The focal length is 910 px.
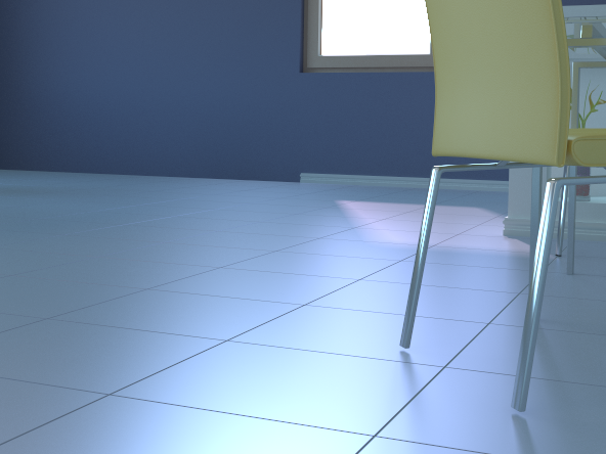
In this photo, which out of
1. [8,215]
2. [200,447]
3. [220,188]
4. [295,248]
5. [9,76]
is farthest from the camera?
[9,76]

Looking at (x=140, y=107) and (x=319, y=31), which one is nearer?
(x=319, y=31)

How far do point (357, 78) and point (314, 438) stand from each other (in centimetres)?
473

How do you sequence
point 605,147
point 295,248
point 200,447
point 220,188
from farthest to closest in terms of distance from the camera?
point 220,188, point 295,248, point 605,147, point 200,447

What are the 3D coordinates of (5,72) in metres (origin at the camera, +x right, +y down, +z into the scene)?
(-2.23, -1.16, 6.74)

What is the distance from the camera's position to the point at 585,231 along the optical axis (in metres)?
3.11

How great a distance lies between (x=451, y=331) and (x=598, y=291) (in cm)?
60

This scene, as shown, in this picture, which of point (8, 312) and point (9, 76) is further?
point (9, 76)

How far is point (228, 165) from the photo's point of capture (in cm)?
609

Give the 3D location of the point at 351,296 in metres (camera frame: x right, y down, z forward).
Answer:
(0.11, 0.15, 2.04)

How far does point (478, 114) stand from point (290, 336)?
55cm

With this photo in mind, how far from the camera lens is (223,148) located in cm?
610

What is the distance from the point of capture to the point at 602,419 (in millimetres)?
1211

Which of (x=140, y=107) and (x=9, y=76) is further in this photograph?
(x=9, y=76)

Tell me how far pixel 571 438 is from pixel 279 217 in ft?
8.59

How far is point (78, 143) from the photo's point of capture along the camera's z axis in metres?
6.55

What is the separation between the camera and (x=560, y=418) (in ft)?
3.98

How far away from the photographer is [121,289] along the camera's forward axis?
206cm

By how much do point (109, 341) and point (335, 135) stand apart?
4298 mm

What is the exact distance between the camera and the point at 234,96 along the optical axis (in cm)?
603

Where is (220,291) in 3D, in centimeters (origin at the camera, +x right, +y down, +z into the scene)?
(-19, 15, 206)

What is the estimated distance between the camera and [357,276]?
7.54 feet

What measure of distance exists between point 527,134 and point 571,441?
16.0 inches
